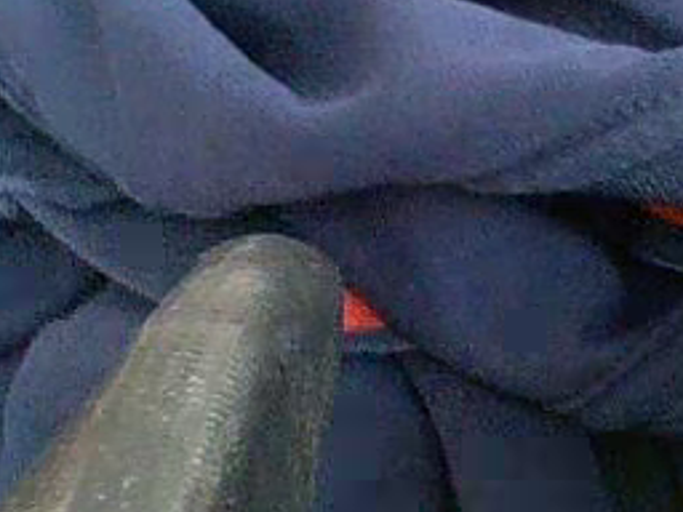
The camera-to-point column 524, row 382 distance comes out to 13 centimeters.
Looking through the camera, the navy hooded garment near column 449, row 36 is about 13 centimeters away.
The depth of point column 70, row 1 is 17 centimeters.
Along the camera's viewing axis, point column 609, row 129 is 11 centimeters out.
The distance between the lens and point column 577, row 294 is 12 centimeters.
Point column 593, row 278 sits 12 centimeters from the camera.
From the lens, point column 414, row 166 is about 12 centimeters away.
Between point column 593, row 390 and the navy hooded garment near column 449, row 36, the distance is 4 centimeters.
